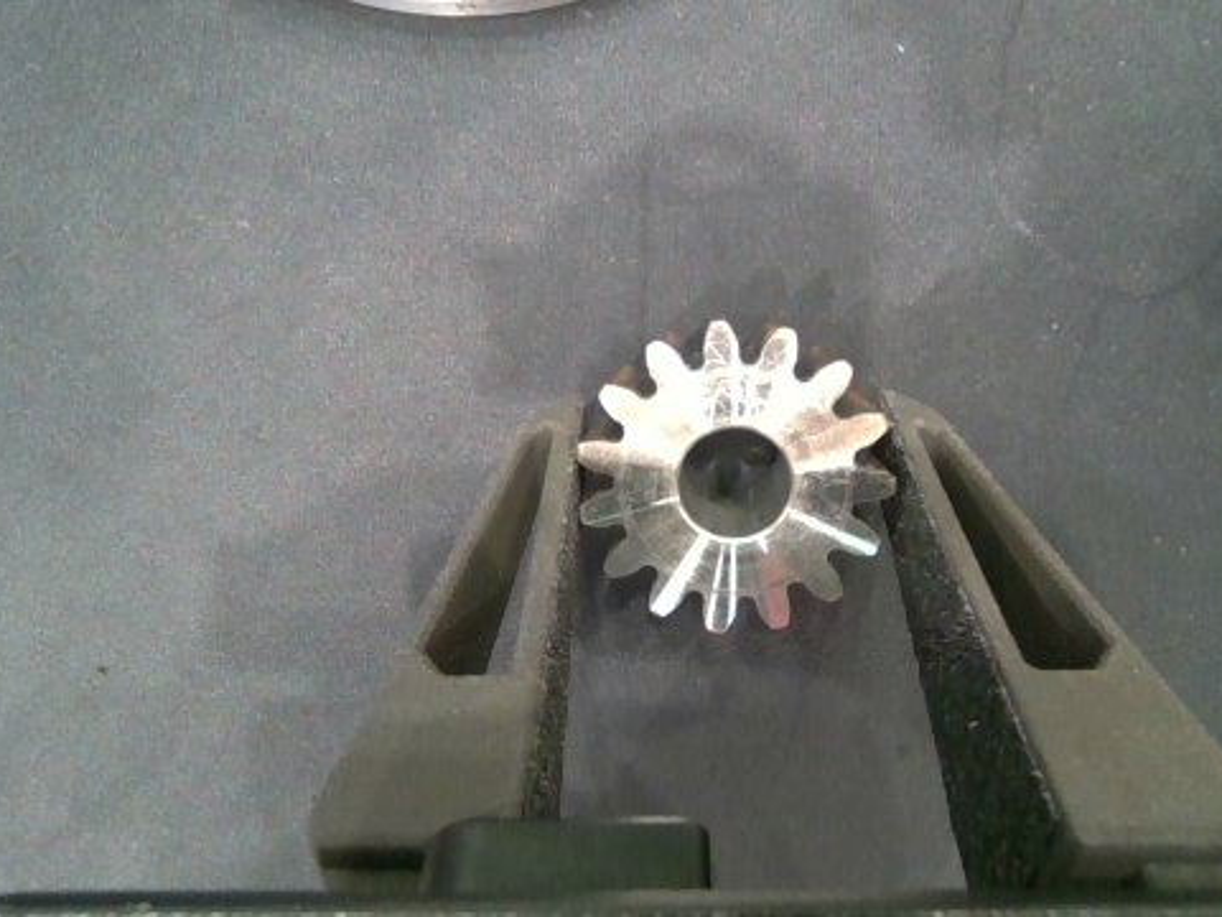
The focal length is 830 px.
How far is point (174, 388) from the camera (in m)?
0.137
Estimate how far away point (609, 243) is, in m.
0.125
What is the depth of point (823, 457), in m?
0.106
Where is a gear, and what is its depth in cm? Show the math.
Position in the image: (744, 482)
Endpoints: (729, 326), (741, 596)
Apparent size = √((741 - 729)² + (596 - 326)²) = 270 px
Real size ≈ 3.6 cm
Distance from the camera = focal length · real size / apparent size = 830 · 3.6 / 270 = 11.1 cm
